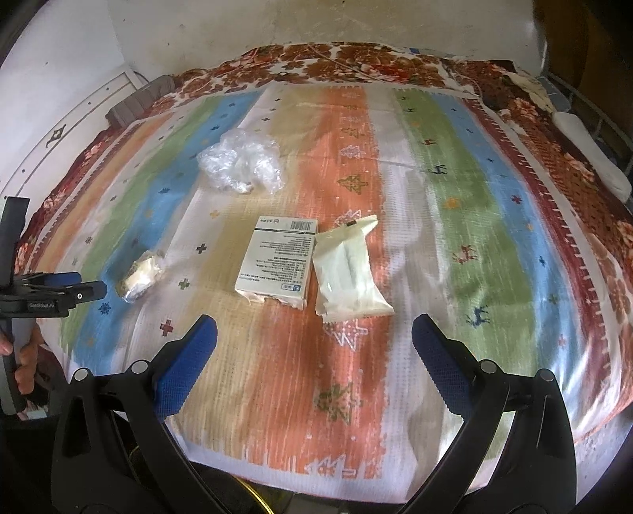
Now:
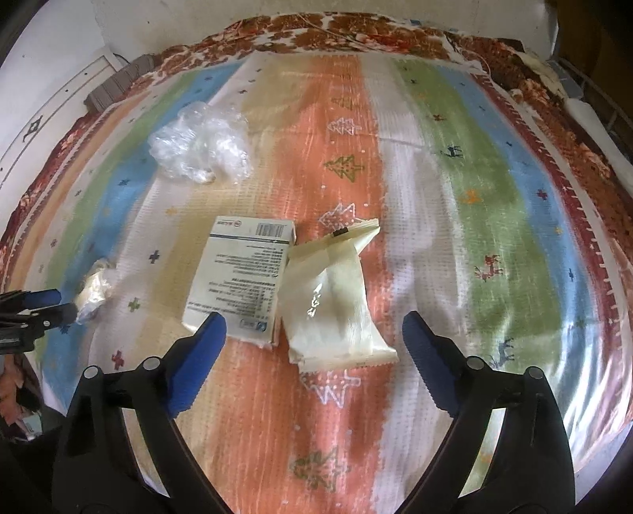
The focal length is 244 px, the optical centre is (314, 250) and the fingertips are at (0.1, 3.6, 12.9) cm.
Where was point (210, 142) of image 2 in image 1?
[250, 161]
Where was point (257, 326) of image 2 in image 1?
[293, 288]
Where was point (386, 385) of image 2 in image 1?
[387, 334]
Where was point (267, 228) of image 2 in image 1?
[298, 224]
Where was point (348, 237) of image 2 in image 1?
[357, 225]
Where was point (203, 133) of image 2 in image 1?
[244, 154]
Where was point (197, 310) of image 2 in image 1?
[248, 279]
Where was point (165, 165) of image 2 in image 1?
[214, 177]
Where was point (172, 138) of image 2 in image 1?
[219, 156]
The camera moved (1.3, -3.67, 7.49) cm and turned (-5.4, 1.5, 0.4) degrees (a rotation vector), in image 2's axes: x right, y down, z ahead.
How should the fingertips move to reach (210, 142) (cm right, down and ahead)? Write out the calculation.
Match in image 1: (250, 161)
Lens distortion: too large to triangulate
Depth by eye ≈ 22.0 cm
Right of the camera ≈ -10.8 cm
Down from the camera ≈ -11.3 cm
Offset = (right, down, depth) - fingertips = (-10.8, -11.3, 22.0) - (0.1, 3.6, 12.9) = (-10.9, -14.9, 9.1) cm
Between the fingers? no
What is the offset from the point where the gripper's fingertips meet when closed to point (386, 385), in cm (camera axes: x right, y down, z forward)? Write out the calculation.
Match in image 1: (387, 334)
Lens distortion: too large to triangulate
Depth by eye ≈ 14.7 cm
Right of the camera ≈ 5.1 cm
Down from the camera ≈ 9.5 cm
Offset = (right, down, depth) - fingertips = (5.1, 9.5, 14.7) - (0.1, 3.6, 12.9) = (5.0, 5.9, 1.8) cm
Between the fingers? no
